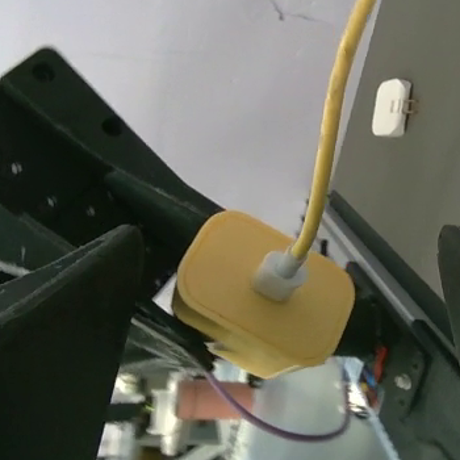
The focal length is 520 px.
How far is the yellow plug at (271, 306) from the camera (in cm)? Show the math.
Physical span ≈ 4.3 cm
Endpoints: (184, 257), (337, 343)
Apparent span = √((337 - 184)² + (343 - 257)²) = 176 px
Depth = focal length · physical span / apparent span = 520 · 4.3 / 176 = 12.7 cm
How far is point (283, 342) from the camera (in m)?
0.12
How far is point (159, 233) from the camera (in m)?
0.19
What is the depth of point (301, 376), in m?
0.74
